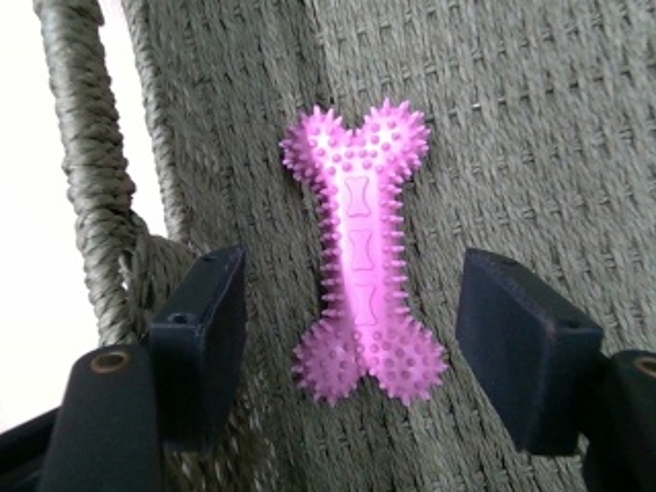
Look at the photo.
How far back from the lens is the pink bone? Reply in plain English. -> 16.8 centimeters or so.
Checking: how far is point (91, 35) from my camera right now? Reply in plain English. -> Somewhere near 9.5 centimeters.
